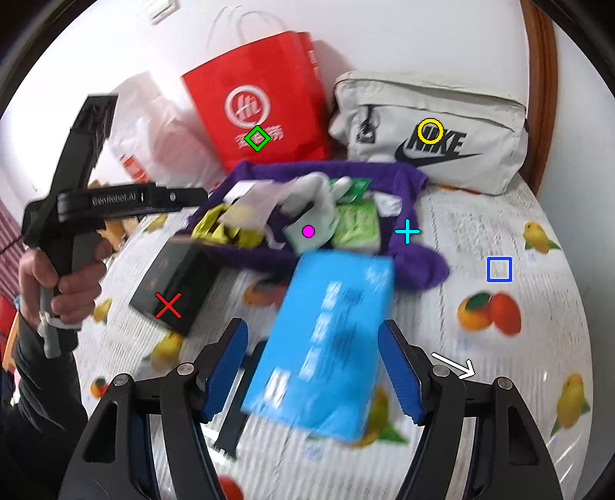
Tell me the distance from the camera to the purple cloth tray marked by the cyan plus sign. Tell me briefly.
Looks like 25.0cm.
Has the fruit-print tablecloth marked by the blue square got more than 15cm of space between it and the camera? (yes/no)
Yes.
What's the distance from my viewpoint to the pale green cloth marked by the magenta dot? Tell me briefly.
Around 29.5cm.
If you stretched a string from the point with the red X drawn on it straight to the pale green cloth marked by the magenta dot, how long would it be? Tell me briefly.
That's roughly 19.2cm.
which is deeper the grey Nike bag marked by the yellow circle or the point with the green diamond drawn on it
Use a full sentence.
Probably the point with the green diamond drawn on it.
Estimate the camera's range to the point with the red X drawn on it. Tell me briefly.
About 23.0cm.
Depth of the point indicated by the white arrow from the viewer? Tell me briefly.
I'd estimate 16.5cm.
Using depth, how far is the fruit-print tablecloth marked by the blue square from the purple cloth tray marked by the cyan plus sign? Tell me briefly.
I get 13.0cm.
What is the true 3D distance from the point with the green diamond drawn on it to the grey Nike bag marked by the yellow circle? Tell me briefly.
My estimate is 30.3cm.
